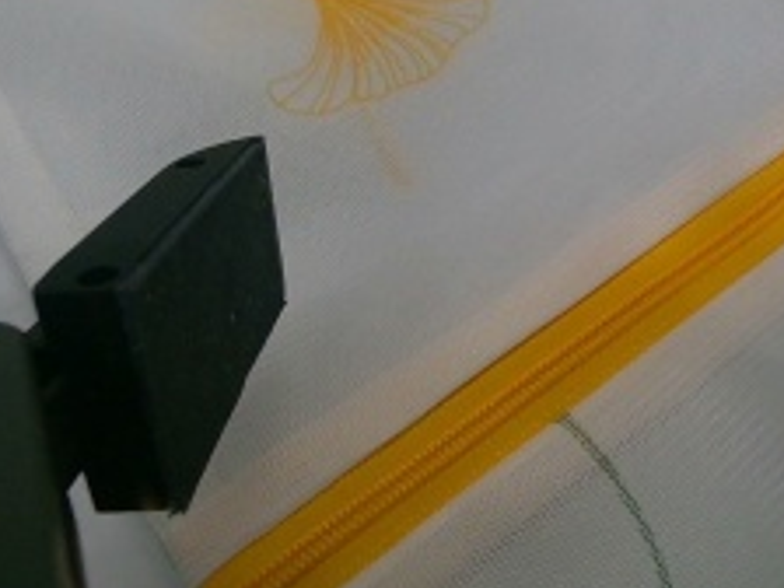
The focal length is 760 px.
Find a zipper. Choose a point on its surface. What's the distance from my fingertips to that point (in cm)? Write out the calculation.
Where the fingertips would meet: at (530, 173), depth ≈ 10.8 cm
Zipper: at (666, 295), depth ≈ 12.3 cm
Ahead = object depth - fingertip depth = 12.3 - 10.8 = 1.5 cm
Right of the fingertips ≈ 2.3 cm
Down from the fingertips ≈ 1.9 cm
Distance = sqrt(ahead^2 + right^2 + down^2) = sqrt(1.5^2 + 2.3^2 + 1.9^2) = 3.3 cm
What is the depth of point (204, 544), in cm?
10.3
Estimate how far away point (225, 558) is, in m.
0.102
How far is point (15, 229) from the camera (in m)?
0.125
